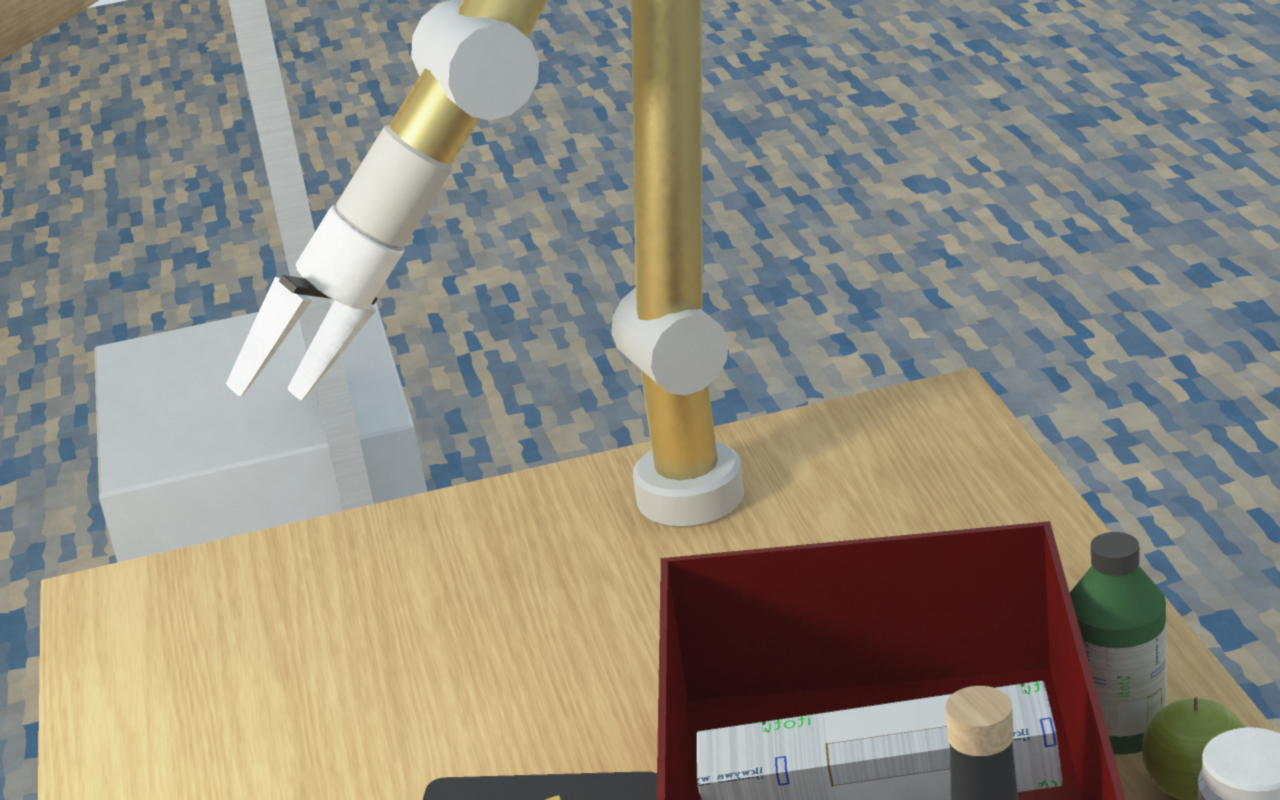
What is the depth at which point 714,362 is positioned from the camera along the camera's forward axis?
5.478 feet

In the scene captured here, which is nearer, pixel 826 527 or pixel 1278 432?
pixel 826 527

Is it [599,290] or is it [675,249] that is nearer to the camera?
[675,249]

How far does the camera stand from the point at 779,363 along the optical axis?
11.133ft

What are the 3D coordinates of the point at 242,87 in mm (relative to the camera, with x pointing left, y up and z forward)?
(873, 686, 4807)

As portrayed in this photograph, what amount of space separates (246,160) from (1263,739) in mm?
3438

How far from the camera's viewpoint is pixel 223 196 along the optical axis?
168.15 inches

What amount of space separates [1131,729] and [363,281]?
594 millimetres

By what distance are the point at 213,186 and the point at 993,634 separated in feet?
10.132

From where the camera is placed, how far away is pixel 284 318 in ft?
4.906

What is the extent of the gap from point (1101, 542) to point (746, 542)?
0.377 metres

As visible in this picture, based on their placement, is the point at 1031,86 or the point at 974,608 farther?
the point at 1031,86

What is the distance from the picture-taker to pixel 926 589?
1.473 meters

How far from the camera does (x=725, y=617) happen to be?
148.7 cm

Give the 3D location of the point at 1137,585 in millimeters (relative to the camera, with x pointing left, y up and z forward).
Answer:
(-313, -117, 1375)

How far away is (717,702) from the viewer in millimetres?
1516

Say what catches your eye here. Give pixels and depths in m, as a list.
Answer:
- bottle (1123, 638): 1.374 m

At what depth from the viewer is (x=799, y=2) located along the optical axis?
4.838m
